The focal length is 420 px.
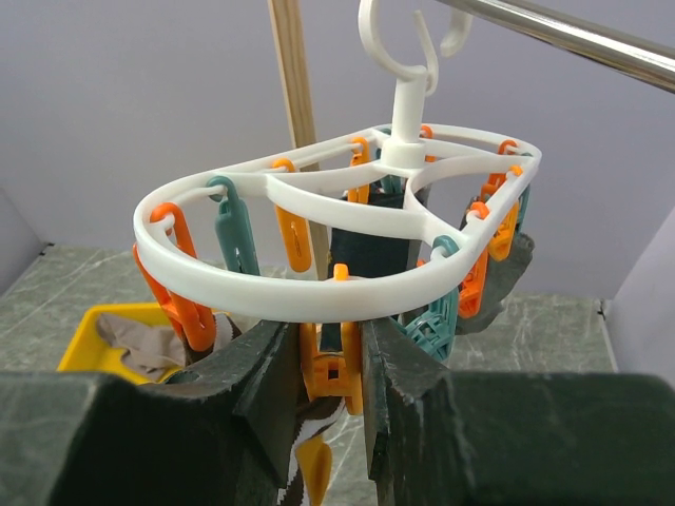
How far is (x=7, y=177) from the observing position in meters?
0.809

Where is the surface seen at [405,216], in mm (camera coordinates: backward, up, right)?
(-158, 13, 23)

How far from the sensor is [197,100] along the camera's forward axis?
2.009 feet

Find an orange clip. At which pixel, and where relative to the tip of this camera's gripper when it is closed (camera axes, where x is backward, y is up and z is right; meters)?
[332, 382], offset (0.017, -0.024, 0.001)

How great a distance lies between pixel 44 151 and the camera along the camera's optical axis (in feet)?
2.431

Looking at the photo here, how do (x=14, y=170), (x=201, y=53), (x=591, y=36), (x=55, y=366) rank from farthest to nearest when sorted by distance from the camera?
(x=14, y=170) → (x=55, y=366) → (x=201, y=53) → (x=591, y=36)

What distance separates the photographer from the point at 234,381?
0.073 metres

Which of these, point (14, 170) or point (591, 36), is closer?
point (591, 36)

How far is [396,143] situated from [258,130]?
45.3 centimetres

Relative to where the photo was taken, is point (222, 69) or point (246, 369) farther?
point (222, 69)

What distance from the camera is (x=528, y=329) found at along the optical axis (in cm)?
69.7

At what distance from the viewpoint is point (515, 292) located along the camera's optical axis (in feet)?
2.468

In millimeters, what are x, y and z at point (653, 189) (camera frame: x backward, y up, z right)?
(-577, 86, 433)

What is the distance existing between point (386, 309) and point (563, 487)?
0.089m

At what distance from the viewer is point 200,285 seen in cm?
11.5

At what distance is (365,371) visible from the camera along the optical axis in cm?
11.0

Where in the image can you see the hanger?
(316, 293)

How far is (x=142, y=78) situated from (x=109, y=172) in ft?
0.735

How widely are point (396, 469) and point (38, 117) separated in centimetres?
85.8

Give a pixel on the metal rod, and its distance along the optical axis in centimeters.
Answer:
(570, 38), 13.9 centimeters
